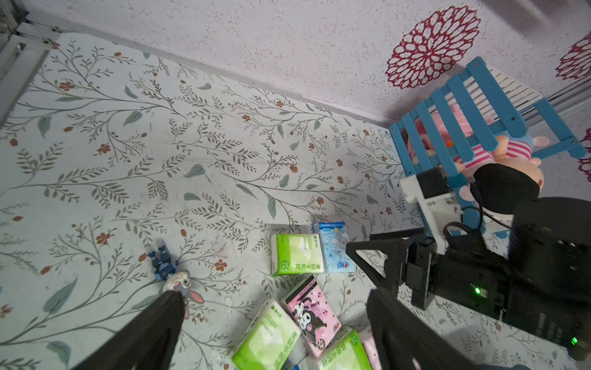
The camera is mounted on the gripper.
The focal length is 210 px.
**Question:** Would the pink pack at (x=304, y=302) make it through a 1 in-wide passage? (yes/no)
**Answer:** No.

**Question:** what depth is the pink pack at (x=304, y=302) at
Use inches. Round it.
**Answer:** 11 in.

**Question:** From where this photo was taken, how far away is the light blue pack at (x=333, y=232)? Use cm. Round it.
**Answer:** 34 cm.

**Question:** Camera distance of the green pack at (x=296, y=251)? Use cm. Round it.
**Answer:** 30 cm.

